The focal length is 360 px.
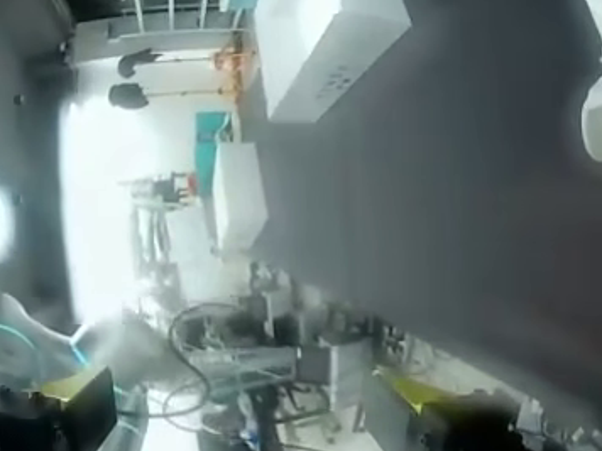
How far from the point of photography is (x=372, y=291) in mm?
577

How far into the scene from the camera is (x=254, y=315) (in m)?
3.55

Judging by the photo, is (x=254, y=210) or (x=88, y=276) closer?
(x=254, y=210)

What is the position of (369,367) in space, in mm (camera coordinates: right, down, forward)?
(426, 827, 1975)

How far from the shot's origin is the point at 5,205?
324.8 centimetres

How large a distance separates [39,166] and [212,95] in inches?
101.82

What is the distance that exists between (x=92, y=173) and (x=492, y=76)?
4.78 metres

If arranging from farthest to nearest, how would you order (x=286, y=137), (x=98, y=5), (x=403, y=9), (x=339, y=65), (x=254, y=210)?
(x=98, y=5), (x=254, y=210), (x=286, y=137), (x=339, y=65), (x=403, y=9)

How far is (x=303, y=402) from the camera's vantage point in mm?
3281

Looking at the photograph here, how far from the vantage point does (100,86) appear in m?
4.14

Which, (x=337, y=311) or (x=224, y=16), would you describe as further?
(x=224, y=16)

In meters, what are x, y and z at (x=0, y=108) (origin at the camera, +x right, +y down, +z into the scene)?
(-3.522, -1.508, 3.006)

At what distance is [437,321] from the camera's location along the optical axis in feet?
1.37

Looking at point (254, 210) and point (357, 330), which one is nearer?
point (254, 210)

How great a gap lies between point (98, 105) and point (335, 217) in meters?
4.72

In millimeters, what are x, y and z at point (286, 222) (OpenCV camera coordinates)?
(-41, -9, 1018)

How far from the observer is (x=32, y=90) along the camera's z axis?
3.77 m

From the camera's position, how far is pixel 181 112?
4.42m

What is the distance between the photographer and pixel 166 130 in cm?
435.2

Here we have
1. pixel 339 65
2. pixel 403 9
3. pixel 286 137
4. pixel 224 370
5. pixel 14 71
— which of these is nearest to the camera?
pixel 403 9

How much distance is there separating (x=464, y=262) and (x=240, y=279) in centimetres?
408.8

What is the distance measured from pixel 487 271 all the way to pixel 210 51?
510.1 cm

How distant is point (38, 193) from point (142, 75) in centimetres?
218.6
